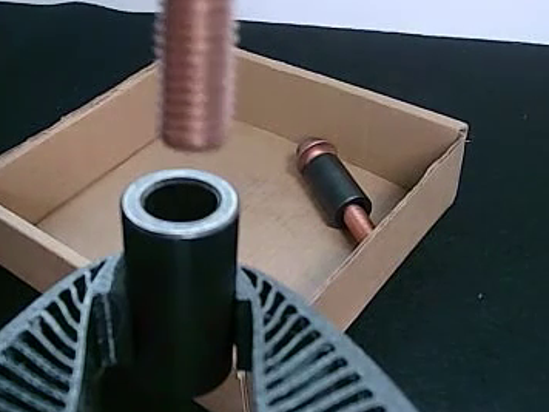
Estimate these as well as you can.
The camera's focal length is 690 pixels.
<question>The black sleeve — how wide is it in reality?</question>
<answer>Roughly 1.8 cm</answer>
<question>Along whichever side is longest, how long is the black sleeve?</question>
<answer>Roughly 4.2 cm</answer>
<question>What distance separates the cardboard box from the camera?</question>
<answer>Roughly 36.7 cm</answer>
